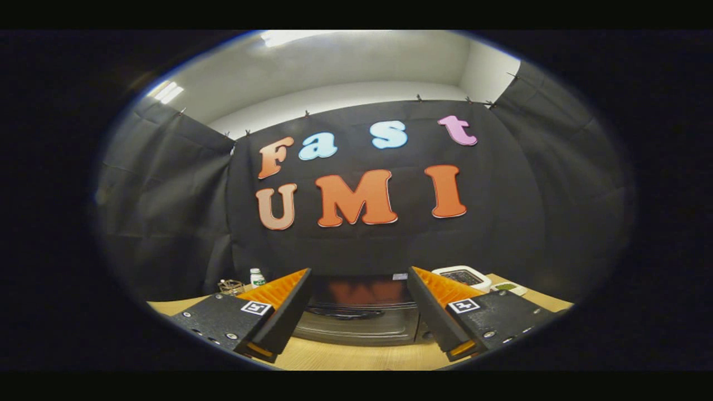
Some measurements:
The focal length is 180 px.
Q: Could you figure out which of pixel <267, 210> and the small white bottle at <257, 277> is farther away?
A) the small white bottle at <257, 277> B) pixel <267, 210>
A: B)
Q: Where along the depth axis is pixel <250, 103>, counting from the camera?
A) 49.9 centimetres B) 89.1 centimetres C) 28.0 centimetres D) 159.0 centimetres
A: D)
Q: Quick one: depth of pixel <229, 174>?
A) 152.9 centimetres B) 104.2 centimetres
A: B)
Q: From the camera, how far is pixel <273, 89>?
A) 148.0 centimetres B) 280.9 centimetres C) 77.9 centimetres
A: A)
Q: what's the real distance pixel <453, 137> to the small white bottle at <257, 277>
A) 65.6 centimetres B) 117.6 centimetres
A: B)
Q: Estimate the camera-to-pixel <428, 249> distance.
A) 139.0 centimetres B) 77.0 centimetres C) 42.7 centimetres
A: B)
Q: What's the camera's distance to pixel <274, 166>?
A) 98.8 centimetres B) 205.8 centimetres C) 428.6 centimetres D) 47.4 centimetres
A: A)
